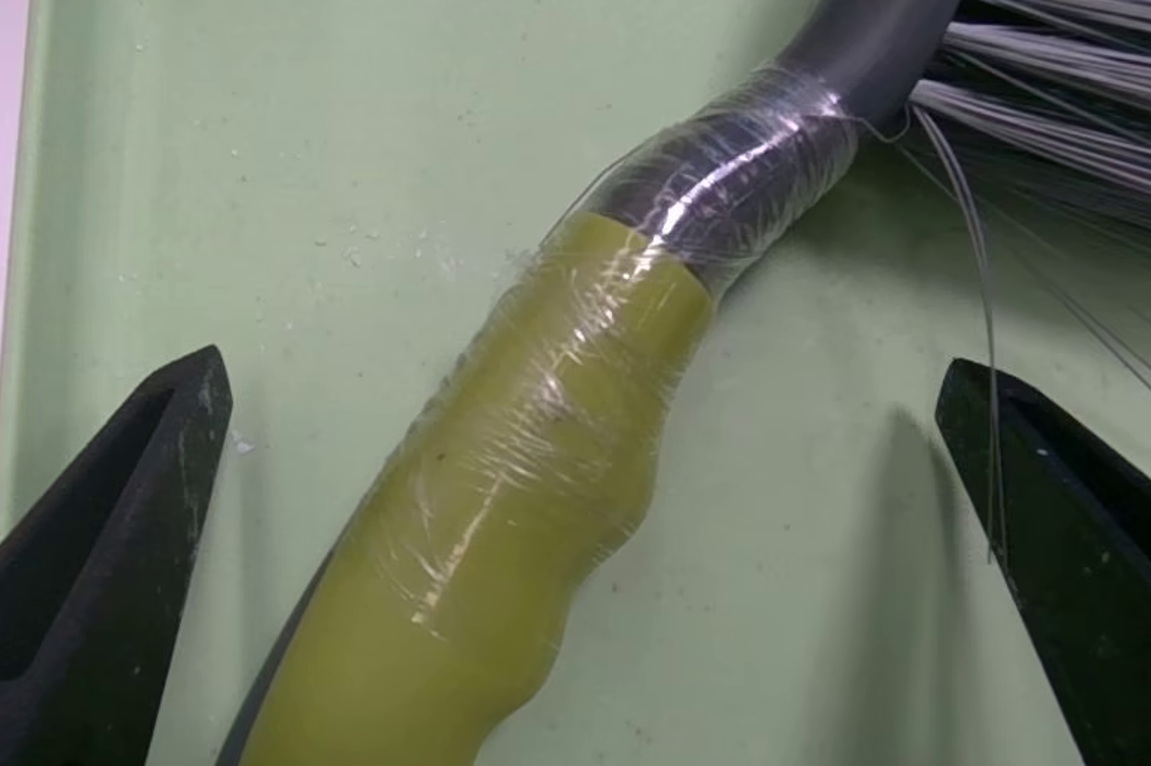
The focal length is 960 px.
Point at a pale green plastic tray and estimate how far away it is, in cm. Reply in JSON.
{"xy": [355, 61], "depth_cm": 14.7}
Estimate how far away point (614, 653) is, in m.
0.130
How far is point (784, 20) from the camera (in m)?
0.145
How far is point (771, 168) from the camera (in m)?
0.111
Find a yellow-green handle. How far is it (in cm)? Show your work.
Pixel: (507, 499)
Opposite edges: (343, 536), (553, 660)
Size in pixels = √((553 - 343)² + (660 - 536)²) = 244 px
Actual size ≈ 2.8 cm
Distance = focal length × actual size / size in pixels = 960 × 2.8 / 244 = 11.0 cm
